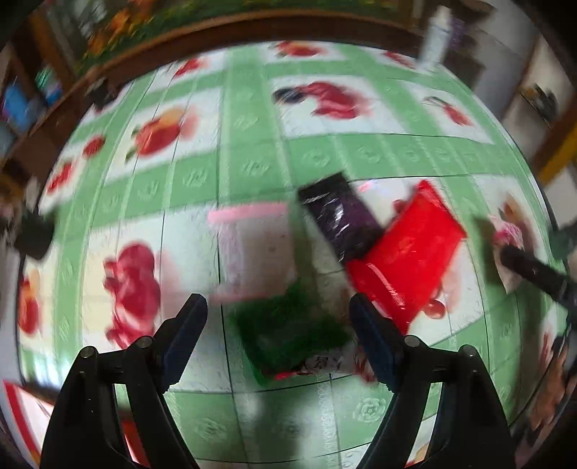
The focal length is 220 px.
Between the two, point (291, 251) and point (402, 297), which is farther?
point (291, 251)

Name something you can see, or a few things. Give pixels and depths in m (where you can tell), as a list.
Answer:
- table (252,170): 0.176 m
- green packet (285,332)

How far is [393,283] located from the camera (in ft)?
0.377

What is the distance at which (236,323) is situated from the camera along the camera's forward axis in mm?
130

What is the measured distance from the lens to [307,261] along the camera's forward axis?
0.471 feet

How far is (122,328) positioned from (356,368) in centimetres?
16.6

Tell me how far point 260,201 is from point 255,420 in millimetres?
153

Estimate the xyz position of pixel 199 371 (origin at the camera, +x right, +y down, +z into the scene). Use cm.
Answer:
(-5.0, 8.6, 11.7)

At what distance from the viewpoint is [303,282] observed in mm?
138

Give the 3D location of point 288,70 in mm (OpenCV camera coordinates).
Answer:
(15, -237, 253)

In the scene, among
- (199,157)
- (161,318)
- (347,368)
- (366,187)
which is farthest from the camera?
(199,157)

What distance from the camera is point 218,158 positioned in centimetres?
18.4

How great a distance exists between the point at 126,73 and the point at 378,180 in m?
0.515

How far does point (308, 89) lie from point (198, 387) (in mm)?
314

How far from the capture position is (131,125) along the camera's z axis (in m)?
0.227

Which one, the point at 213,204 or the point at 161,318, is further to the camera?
the point at 213,204

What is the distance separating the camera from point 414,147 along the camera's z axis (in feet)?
0.605

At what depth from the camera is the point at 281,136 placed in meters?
0.192
